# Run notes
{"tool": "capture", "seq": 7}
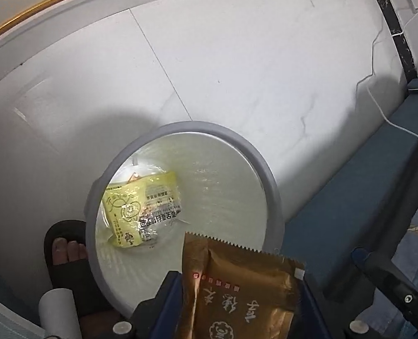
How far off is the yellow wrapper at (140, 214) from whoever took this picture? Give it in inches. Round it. 15 inches
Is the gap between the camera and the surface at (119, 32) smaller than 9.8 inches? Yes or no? no
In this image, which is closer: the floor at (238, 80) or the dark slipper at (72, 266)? the dark slipper
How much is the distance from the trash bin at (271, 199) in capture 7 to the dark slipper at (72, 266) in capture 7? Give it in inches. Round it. 11 inches
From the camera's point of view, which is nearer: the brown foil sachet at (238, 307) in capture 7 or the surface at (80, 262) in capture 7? the brown foil sachet at (238, 307) in capture 7
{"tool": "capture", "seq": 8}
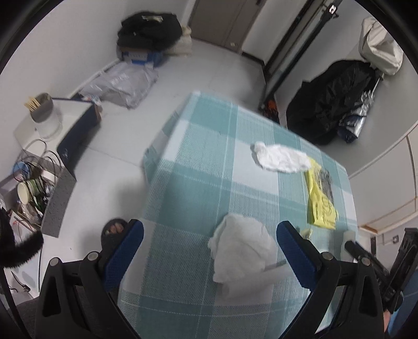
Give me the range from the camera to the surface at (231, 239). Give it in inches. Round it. 6 inches
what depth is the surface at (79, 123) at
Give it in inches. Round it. 15 inches
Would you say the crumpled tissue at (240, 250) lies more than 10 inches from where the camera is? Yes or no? no
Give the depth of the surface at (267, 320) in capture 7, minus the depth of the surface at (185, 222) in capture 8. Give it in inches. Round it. -2 inches
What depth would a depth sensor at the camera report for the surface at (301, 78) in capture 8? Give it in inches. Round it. 29 inches
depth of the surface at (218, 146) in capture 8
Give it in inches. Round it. 8 inches
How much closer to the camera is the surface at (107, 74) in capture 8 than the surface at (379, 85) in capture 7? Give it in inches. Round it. 7 inches
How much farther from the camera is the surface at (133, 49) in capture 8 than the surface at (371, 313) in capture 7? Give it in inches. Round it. 21 inches
